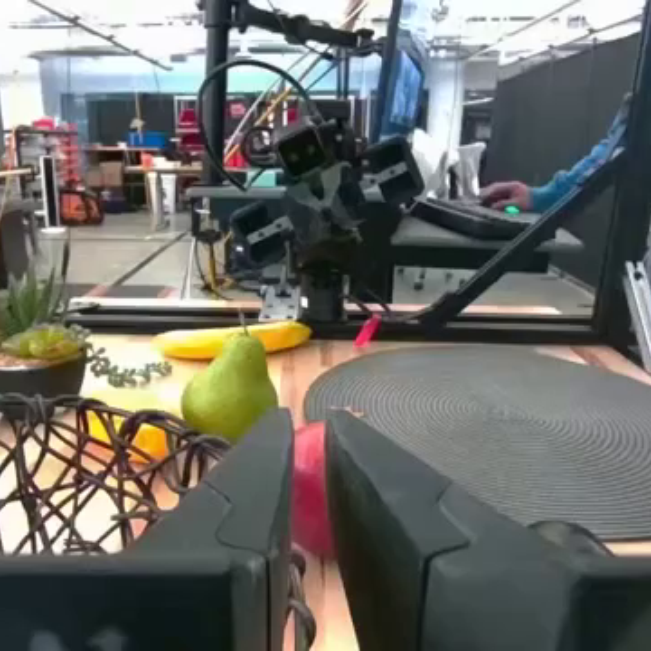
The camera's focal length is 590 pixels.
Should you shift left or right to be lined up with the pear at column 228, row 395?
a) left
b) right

a) left

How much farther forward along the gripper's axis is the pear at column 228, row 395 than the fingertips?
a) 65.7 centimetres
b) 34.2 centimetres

b) 34.2 centimetres

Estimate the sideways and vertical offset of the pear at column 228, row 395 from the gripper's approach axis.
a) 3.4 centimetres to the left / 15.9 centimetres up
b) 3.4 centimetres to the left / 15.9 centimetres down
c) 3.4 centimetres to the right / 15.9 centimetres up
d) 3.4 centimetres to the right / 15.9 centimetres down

b) 3.4 centimetres to the left / 15.9 centimetres down

